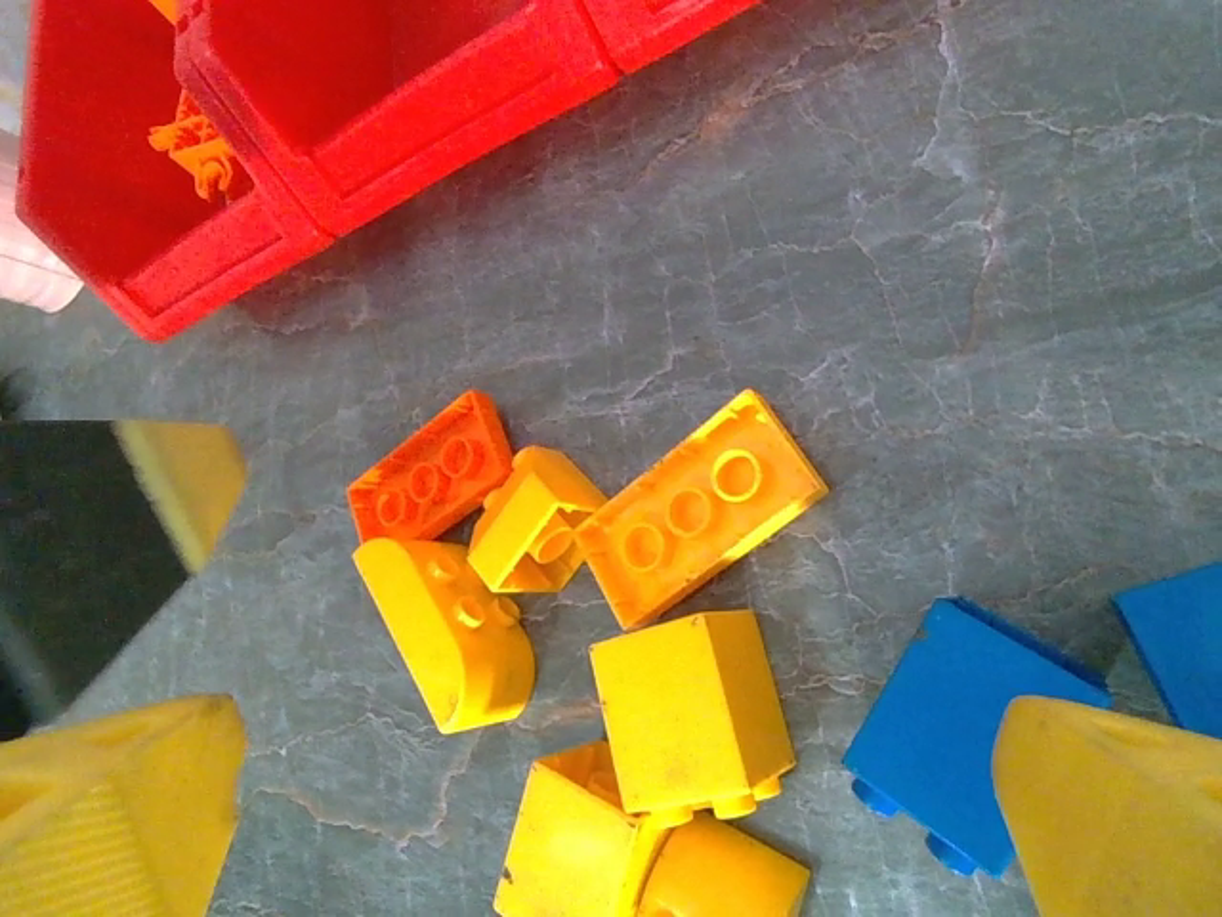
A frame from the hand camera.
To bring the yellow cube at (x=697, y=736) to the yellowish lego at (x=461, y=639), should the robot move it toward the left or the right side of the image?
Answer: left
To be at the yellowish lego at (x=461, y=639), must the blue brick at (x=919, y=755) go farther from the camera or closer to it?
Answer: farther
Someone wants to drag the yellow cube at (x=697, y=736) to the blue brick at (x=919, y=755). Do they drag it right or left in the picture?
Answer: right
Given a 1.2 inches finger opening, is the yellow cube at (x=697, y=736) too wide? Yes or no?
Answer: Yes
